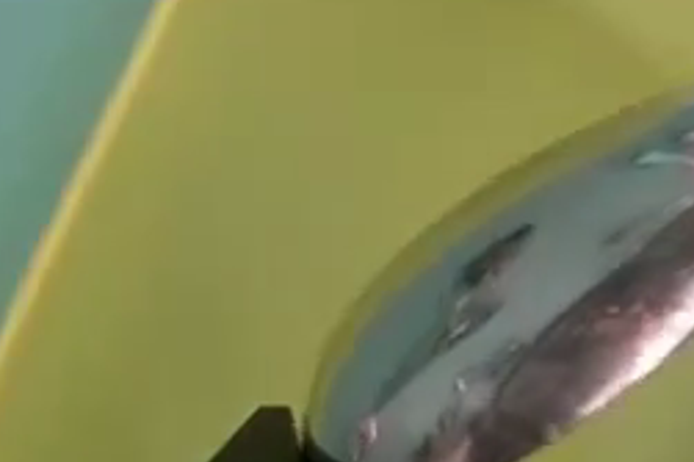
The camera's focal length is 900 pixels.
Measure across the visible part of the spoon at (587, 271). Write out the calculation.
True span ≈ 2.3 cm
Edge pixels: (514, 169), (656, 367)
Apparent span = √((656 − 514)² + (367 − 169)²) = 244 px
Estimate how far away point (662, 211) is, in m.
0.074
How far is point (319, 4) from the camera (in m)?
0.216
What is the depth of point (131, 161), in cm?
21.2
